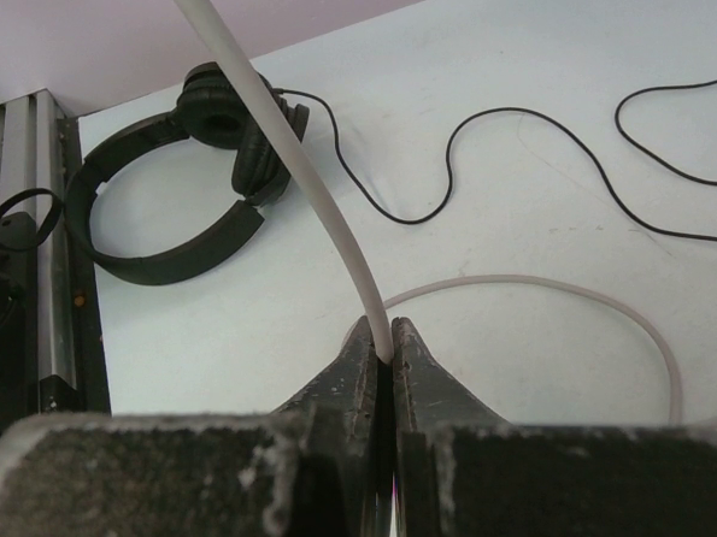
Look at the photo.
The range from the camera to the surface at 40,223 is 389 millimeters.
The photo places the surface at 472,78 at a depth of 429 millimeters.
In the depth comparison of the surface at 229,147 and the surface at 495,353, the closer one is the surface at 495,353.
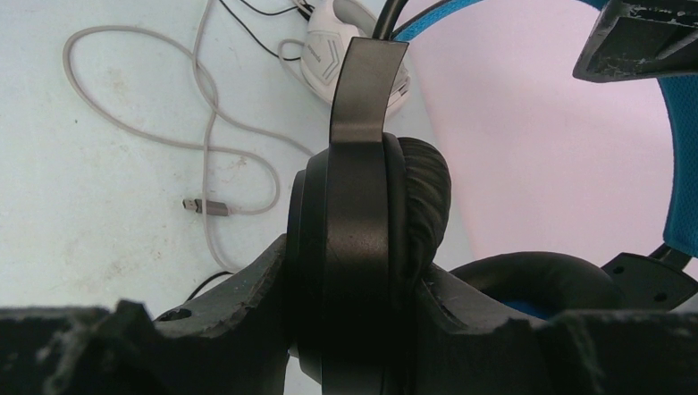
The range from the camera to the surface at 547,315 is 165 millimeters.
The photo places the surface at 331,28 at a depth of 477 millimeters.
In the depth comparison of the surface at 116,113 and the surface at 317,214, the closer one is the surface at 317,214.
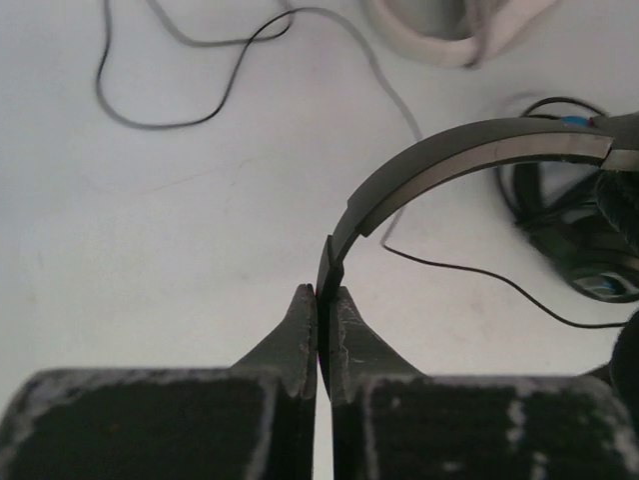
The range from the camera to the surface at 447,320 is 429 millimeters.
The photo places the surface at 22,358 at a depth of 347 millimeters.
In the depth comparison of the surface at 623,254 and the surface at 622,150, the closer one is the surface at 622,150.
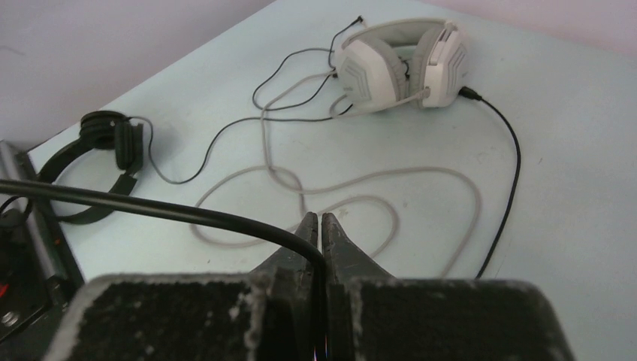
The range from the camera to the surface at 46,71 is 576 millimeters.
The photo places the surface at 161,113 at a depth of 551 millimeters.
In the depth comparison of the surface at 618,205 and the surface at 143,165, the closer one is the surface at 618,205.
